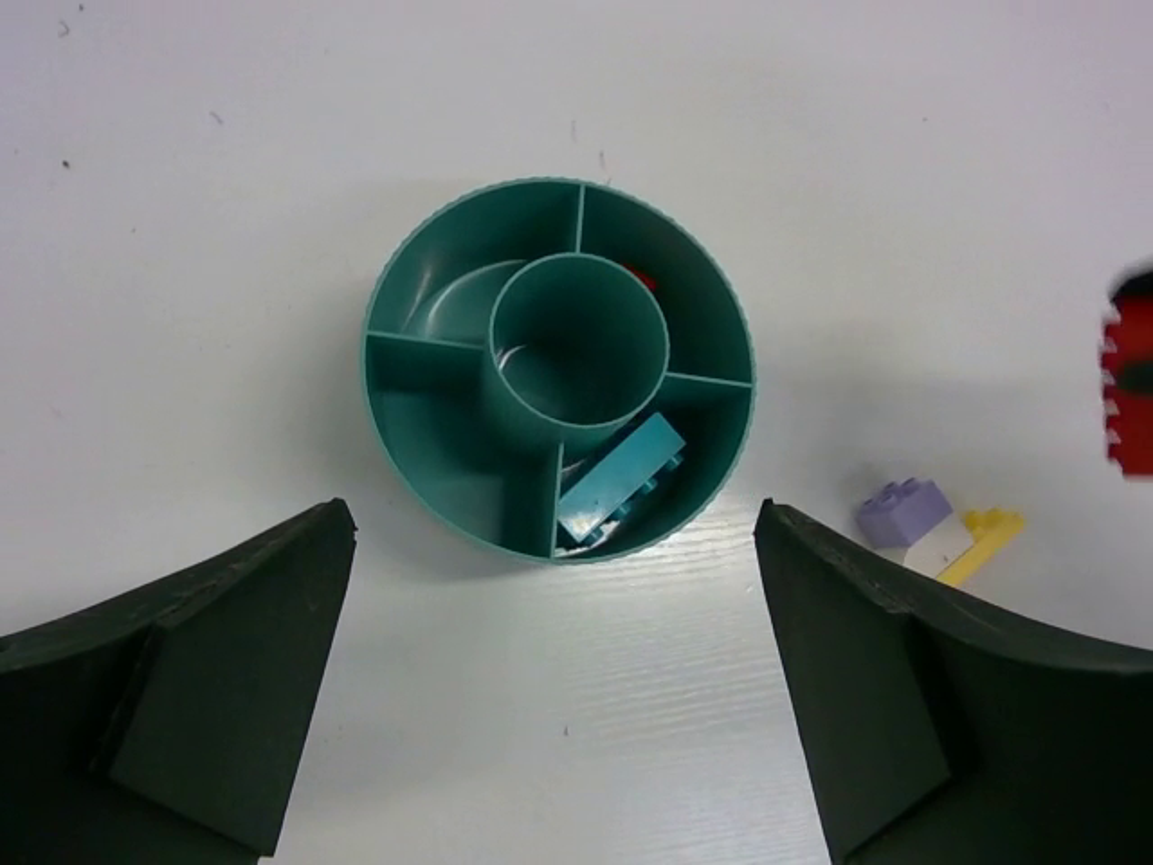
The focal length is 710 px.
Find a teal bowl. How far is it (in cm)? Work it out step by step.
Position in the image: (550, 314)
Opposite edges: (558, 179), (558, 561)
Size in pixels = 561 - 179 = 382 px
True size ≈ 15.4 cm
Distance = focal length * true size / size in pixels = 710 * 15.4 / 382 = 28.6 cm
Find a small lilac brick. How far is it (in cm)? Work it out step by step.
Position in the image: (903, 512)
Opposite edges: (884, 489), (920, 537)
Size in pixels = sqrt((920 - 884)^2 + (537 - 489)^2) = 60 px
True size ≈ 2.9 cm
Distance = focal length * true size / size in pixels = 710 * 2.9 / 60 = 34.3 cm
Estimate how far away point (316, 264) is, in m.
0.34
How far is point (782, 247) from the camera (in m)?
0.40
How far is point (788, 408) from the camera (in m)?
0.38
